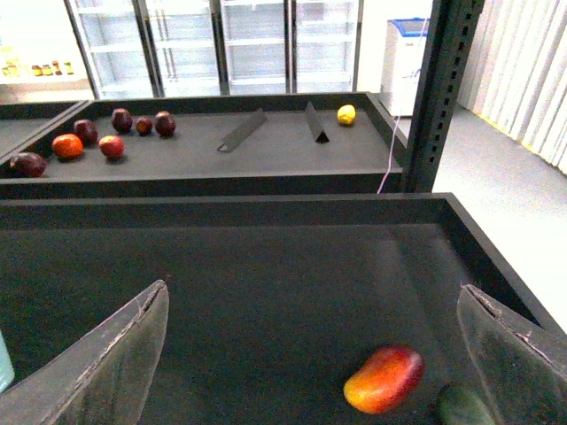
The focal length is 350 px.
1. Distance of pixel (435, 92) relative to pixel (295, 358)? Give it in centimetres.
57.5
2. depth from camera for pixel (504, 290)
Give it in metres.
0.575
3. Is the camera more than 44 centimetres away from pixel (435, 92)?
yes
